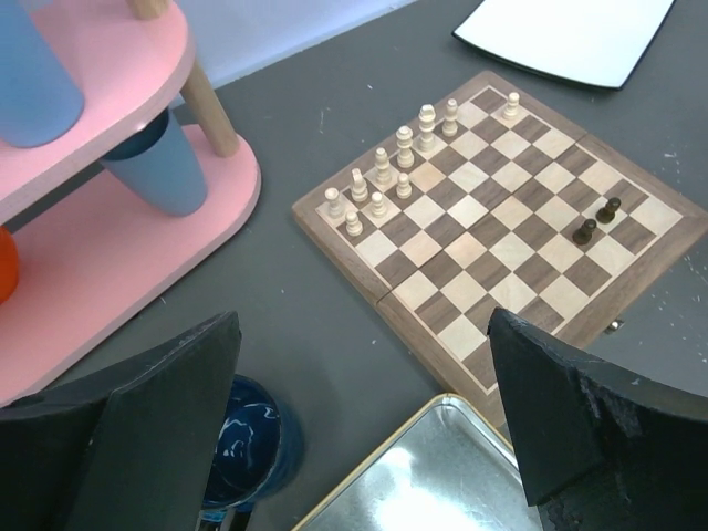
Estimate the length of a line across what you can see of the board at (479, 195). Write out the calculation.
Real size ≈ 29.4 cm
Edge pixels: (410, 120), (603, 330)
Size in the image = √((603 − 410)² + (330 − 120)²) = 285 px
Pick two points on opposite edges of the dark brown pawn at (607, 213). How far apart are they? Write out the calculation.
Real size ≈ 2.6 cm
Edge pixels: (600, 221), (620, 199)
Size in the image = √((620 − 600)² + (221 − 199)²) = 30 px
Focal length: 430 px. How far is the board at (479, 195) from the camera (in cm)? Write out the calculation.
Distance from the camera = focal length × real size ÷ size in the image = 430 × 29.4 ÷ 285 = 44.4 cm
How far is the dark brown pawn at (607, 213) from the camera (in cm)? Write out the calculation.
Distance from the camera = focal length × real size ÷ size in the image = 430 × 2.6 ÷ 30 = 37.3 cm
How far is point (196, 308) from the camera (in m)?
0.438
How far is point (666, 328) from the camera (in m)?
0.375
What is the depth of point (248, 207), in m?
0.459
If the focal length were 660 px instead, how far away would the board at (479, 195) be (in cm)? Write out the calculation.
Distance from the camera = focal length × real size ÷ size in the image = 660 × 29.4 ÷ 285 = 68.1 cm
